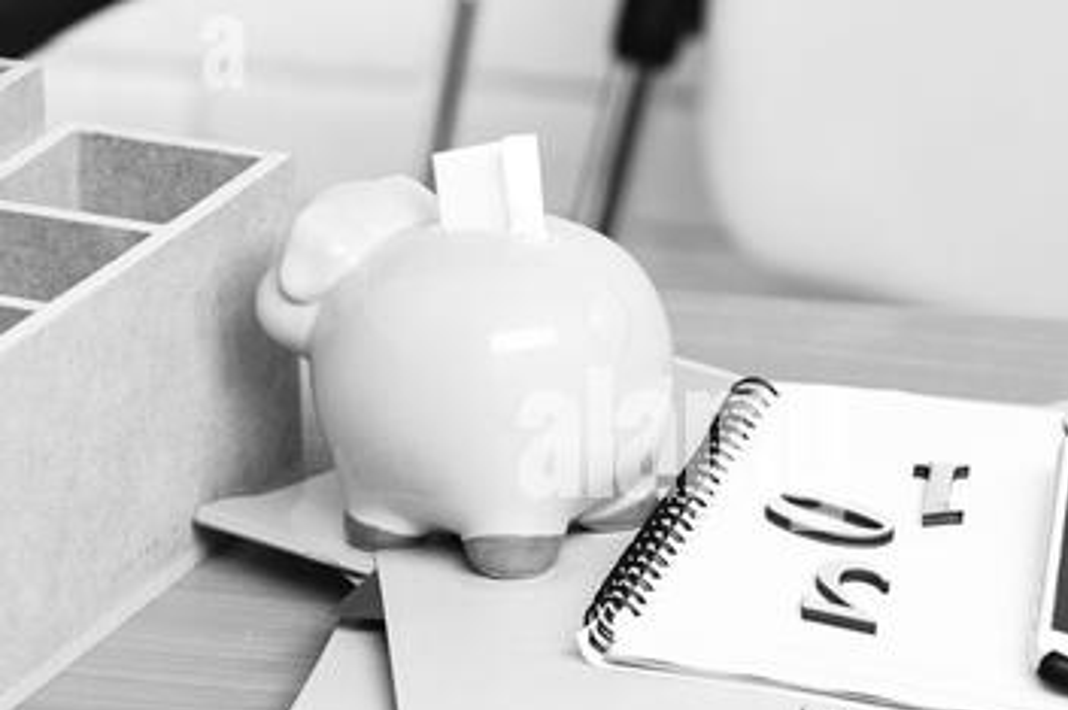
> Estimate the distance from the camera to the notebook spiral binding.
44.2 in.
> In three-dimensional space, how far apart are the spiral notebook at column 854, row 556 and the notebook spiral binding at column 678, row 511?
2.3 in.
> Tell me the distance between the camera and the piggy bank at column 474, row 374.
42.3 in.
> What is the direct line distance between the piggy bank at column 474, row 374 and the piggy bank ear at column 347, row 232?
2.7 in.
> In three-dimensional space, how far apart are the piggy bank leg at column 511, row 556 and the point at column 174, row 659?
4.3 in.
